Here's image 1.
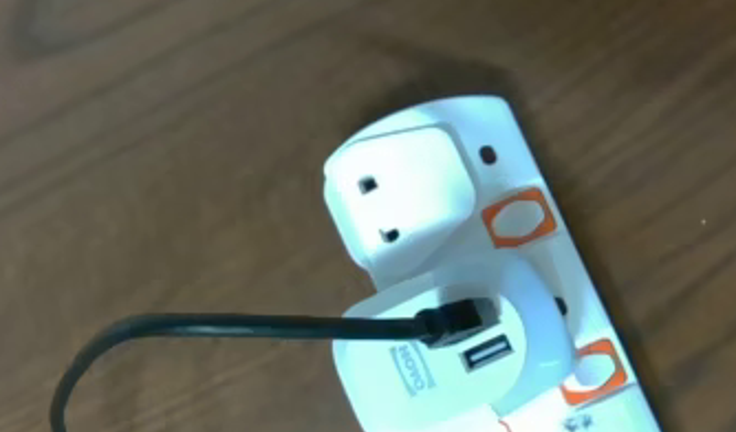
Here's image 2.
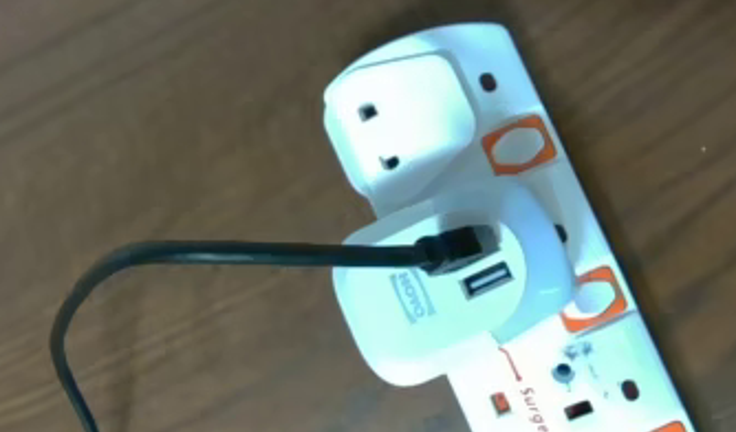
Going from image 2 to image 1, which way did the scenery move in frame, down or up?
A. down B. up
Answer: A.
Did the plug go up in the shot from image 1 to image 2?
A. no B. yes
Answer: B.
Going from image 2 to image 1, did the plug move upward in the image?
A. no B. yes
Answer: A.
